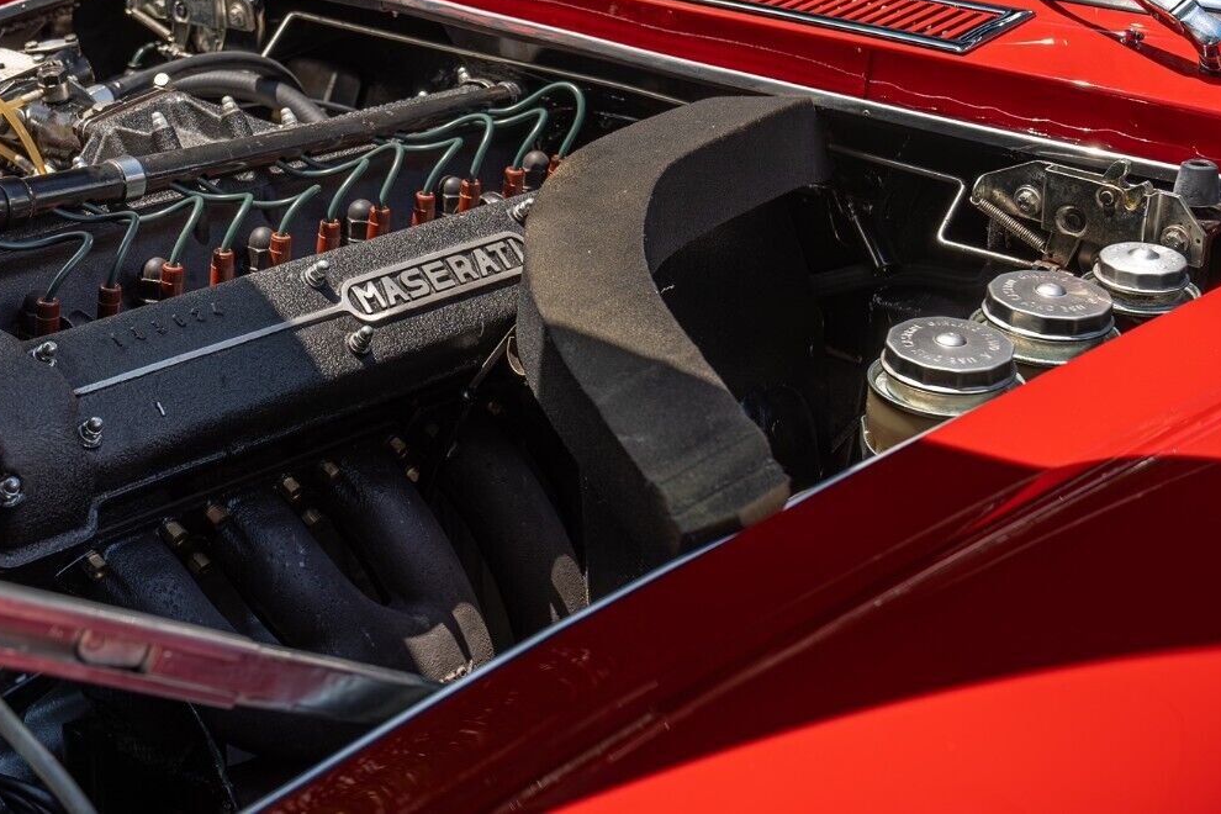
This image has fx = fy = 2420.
What's the camera depth reading for the hood support rod? around 3.3 feet
Checking: how far is the metal reservoir cap @ (949,355) from my camera right now? around 4.1 feet
How much further from the lens than the spot at (1157,551) is the spot at (852,170)? around 1.5 feet
The spot at (1037,142): less than 8 feet from camera? Write 1 for yes and 0 for no. 1
depth from camera for the spot at (1182,227) around 4.5 feet
